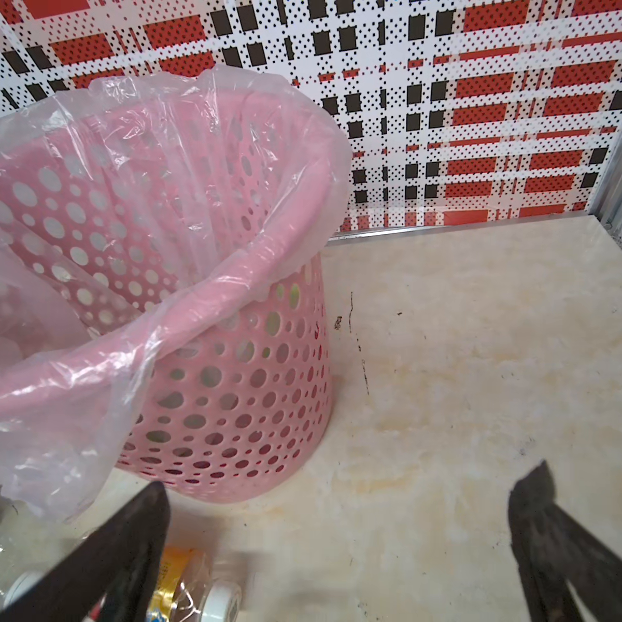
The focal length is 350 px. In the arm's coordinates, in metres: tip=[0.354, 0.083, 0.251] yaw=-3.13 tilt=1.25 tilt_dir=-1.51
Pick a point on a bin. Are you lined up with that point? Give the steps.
Bin: pixel (242, 399)
Going straight down, the gripper lands at: (377, 619)
Error right in the image ≈ -0.065 m
Error up in the image ≈ 0.077 m
Image right, in the arm's axes = (cos(yaw), sin(yaw)) = (cos(-3.13), sin(-3.13)) = (-1.000, -0.012)
Image up, in the arm's axes = (-sin(yaw), cos(yaw)) = (0.012, -1.000)
Move = error right × image right + error up × image up = -0.065 × (-1.000, -0.012) + 0.077 × (0.012, -1.000) = (0.066, -0.076) m
New position = tip + move = (0.354, 0.083) + (0.066, -0.076) = (0.420, 0.007) m
Distance to move = √(0.066² + (-0.076)²) = 0.101 m
Lined up (within 0.02 m)? 0.101 ≥ 0.02, so no
